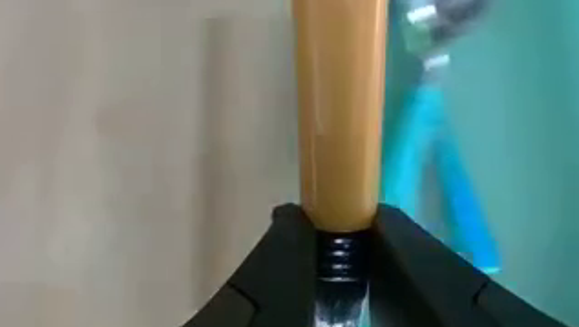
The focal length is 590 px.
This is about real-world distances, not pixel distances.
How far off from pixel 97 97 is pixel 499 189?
6.74 inches

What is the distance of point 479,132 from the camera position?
262 millimetres

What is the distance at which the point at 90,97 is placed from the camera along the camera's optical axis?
0.726 ft

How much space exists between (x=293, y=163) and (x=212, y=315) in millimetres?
171

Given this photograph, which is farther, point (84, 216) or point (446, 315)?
point (84, 216)

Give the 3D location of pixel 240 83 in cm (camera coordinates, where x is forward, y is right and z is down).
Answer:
(23.7, -2.0, -3.2)

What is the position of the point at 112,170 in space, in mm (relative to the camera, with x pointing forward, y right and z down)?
(220, -65, 3)

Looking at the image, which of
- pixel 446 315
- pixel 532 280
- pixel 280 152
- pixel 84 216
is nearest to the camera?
pixel 446 315

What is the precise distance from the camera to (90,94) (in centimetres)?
22.1

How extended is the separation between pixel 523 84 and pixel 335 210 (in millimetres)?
203

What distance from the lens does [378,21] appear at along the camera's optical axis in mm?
96

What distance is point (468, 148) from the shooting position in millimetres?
259

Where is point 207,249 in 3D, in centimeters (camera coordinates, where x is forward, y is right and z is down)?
(22.4, -3.1, 3.2)

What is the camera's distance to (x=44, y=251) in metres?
0.210

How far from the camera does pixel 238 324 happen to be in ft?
0.214

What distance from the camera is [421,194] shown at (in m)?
0.249

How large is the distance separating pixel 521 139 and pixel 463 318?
21.9cm

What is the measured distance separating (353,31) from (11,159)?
16.1cm

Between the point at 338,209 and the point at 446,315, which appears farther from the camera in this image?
the point at 338,209

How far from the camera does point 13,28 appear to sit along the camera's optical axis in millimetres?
218

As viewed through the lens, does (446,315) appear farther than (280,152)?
No

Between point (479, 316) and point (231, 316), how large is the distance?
0.028 metres

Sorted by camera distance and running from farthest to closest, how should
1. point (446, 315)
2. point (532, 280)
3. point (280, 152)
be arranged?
point (532, 280)
point (280, 152)
point (446, 315)
